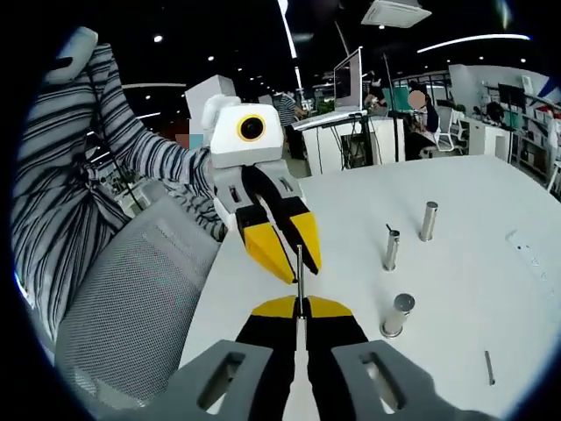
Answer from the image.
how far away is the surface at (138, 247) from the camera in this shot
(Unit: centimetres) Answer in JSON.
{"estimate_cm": 22.0}

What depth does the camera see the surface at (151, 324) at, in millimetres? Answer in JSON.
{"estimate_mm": 172}

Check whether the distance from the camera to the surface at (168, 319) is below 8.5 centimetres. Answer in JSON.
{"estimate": false}

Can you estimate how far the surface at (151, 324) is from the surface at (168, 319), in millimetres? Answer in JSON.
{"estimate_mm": 33}

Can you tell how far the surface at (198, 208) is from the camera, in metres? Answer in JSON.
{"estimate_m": 0.823}

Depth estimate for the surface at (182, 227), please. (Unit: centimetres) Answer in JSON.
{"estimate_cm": 32.1}

